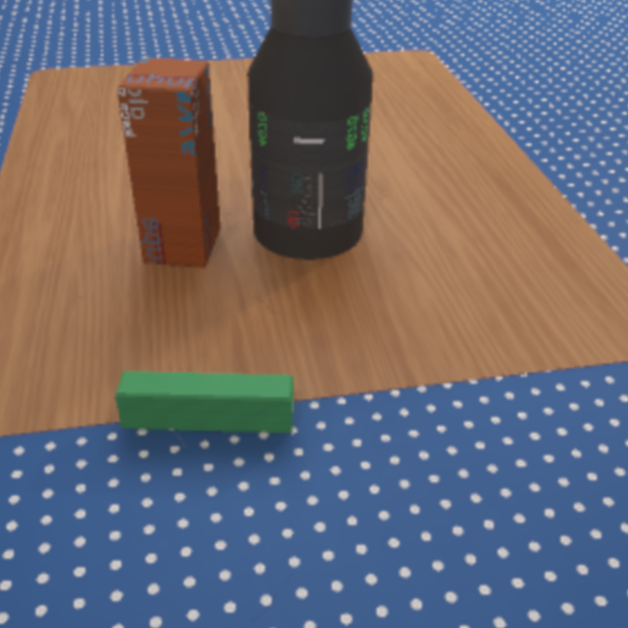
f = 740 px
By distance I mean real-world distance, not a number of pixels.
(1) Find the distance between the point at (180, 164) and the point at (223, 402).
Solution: 0.10 meters
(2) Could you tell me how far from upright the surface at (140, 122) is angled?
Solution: 0°
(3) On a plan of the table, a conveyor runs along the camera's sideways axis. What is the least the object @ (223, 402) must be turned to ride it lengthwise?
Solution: 1°
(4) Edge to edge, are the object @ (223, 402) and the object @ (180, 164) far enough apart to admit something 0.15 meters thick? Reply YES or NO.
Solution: NO
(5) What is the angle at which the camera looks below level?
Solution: 38°
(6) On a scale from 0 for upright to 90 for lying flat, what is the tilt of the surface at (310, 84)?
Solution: 28°
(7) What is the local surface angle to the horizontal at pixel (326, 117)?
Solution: 89°
